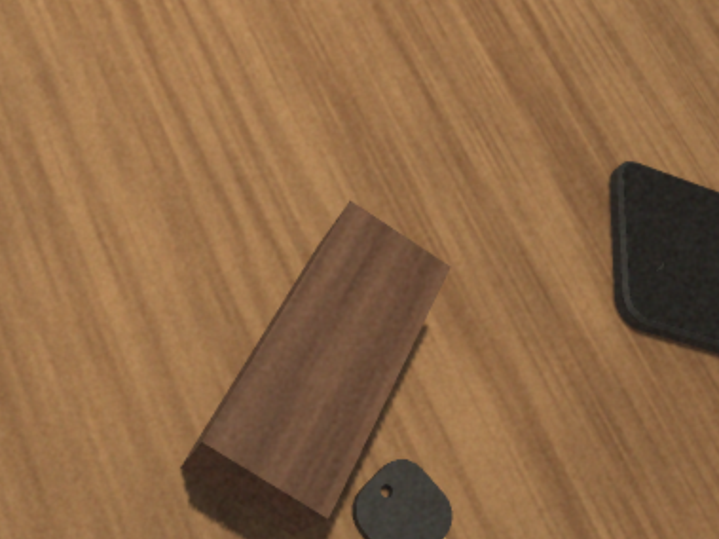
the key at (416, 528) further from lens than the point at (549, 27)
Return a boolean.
False
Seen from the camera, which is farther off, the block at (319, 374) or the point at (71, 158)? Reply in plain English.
Of the block at (319, 374) and the point at (71, 158), the one sitting further away is the point at (71, 158).
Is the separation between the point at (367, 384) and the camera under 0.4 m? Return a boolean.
True
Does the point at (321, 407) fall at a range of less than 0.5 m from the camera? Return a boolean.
True
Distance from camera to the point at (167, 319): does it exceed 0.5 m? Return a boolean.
False
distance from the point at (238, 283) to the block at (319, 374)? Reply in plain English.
From the point at (238, 283) to the block at (319, 374) it is 0.05 m.
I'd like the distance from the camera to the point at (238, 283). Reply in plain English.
The scene depth at the point at (238, 283) is 0.25 m.
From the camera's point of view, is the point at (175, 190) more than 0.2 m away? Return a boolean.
True
